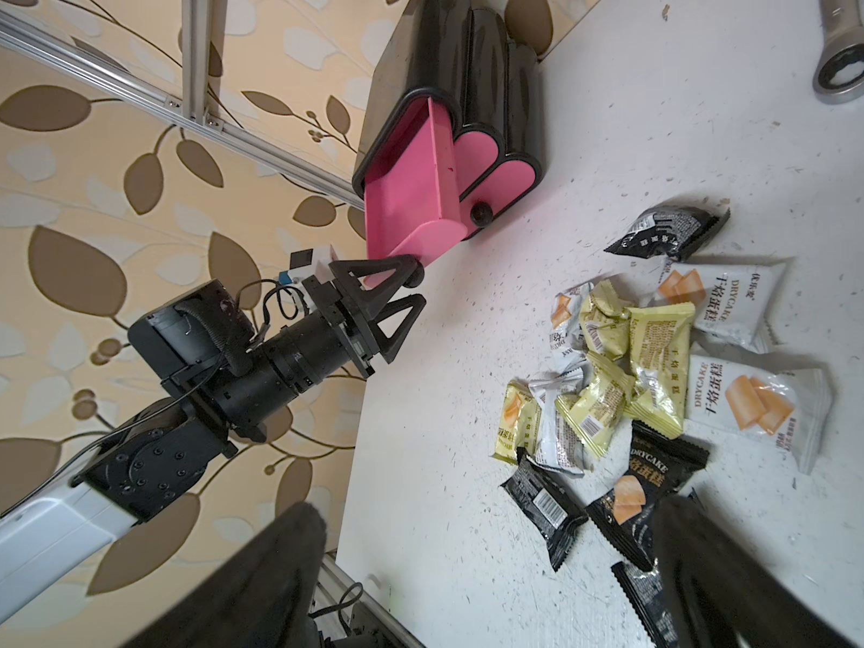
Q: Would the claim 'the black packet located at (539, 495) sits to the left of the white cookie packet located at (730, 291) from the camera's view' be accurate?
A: yes
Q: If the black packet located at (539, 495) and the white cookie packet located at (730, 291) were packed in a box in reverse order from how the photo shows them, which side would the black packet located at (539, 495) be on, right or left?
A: right
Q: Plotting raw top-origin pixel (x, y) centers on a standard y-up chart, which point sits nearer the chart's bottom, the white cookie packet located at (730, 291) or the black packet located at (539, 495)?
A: the white cookie packet
